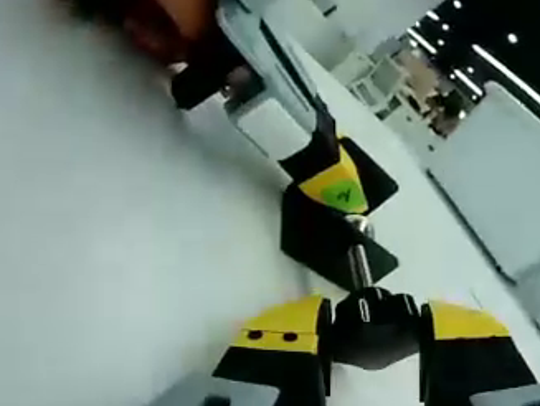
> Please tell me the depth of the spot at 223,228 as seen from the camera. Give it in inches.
5.9 inches
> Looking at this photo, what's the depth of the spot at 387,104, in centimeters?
294.4 centimeters
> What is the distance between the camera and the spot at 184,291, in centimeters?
11.3 centimeters
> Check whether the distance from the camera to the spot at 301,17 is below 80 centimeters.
No
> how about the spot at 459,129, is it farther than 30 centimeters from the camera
Yes
